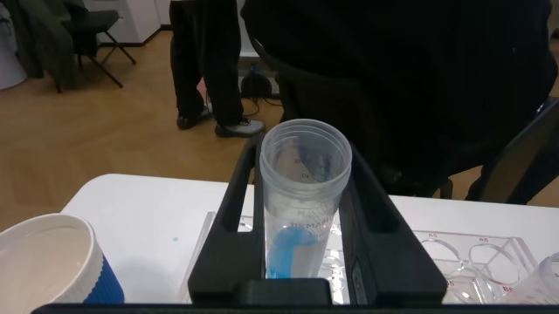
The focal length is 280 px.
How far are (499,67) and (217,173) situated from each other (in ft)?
3.821

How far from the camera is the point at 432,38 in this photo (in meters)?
0.349

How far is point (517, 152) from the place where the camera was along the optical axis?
539 millimetres

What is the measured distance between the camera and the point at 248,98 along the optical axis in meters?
1.903

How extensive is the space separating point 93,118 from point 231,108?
936 millimetres

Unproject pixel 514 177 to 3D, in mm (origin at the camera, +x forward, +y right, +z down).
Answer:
(611, 528, 47)

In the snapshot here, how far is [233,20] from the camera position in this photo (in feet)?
3.960

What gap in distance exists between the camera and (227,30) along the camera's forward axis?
1.213 meters

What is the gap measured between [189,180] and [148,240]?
0.278 feet

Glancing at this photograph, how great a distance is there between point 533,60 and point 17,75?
2837mm

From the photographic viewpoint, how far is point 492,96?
39.5 cm

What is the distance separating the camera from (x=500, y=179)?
1.878 ft

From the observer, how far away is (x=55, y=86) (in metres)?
2.033

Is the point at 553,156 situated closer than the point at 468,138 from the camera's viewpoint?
No

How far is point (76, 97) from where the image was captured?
1.912 meters

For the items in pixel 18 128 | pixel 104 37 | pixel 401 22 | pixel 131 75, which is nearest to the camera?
pixel 401 22

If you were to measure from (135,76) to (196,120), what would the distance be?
0.870m

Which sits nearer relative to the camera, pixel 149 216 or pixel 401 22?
pixel 149 216

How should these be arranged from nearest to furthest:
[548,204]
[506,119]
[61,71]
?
[506,119], [548,204], [61,71]

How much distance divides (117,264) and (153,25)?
3.078m

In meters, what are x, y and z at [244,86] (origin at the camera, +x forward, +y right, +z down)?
(1.839, -0.195, -0.452)

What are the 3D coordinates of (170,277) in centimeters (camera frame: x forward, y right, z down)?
(25.2, -9.3, 11.0)

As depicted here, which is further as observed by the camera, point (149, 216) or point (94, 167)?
point (94, 167)
